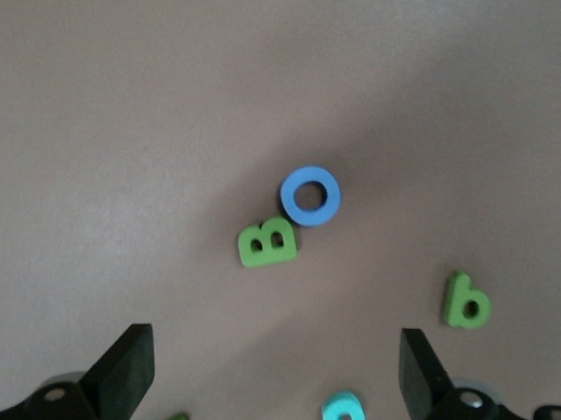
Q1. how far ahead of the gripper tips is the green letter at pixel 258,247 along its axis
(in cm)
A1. 8

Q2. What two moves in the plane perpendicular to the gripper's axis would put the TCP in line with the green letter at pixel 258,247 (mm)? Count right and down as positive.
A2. (-16, -23)

